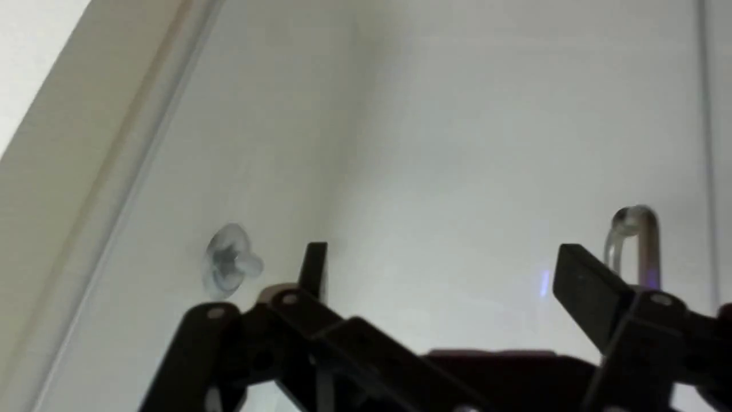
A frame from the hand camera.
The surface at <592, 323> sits 132 millimetres from the camera.
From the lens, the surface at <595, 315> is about 132 millimetres away.
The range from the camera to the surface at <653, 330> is 94 millimetres.
